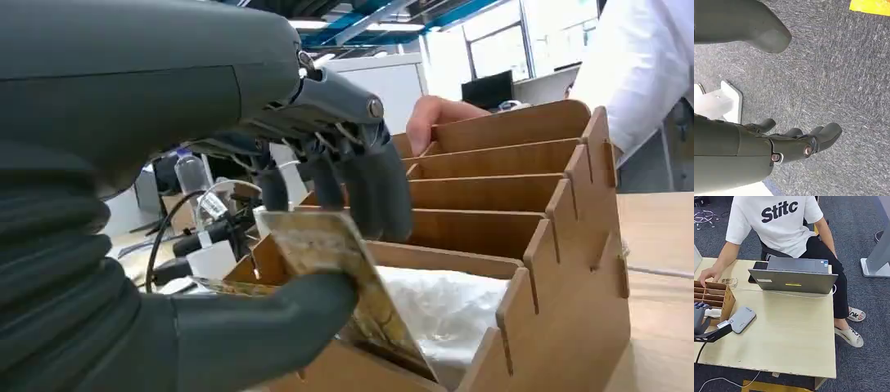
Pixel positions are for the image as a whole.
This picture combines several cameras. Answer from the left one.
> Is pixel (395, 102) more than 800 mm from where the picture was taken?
no
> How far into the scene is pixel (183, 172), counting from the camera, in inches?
30.8 in
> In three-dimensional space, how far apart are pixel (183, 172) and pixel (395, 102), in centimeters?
51.9 cm
